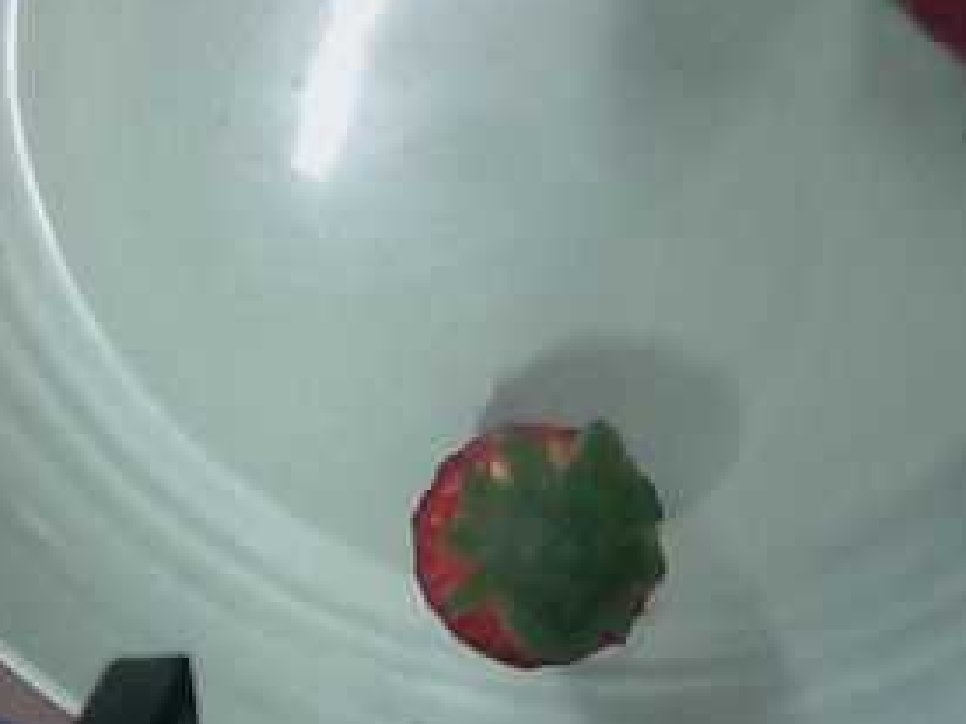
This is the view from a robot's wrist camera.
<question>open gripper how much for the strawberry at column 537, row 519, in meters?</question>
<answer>I'd say 0.029 m.</answer>
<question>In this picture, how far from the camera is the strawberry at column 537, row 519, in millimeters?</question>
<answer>The strawberry at column 537, row 519 sits about 195 mm away.</answer>
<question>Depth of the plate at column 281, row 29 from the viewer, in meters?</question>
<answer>The plate at column 281, row 29 sits about 0.192 m away.</answer>
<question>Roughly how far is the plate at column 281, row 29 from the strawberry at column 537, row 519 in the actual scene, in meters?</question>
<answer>Somewhere around 0.065 m.</answer>
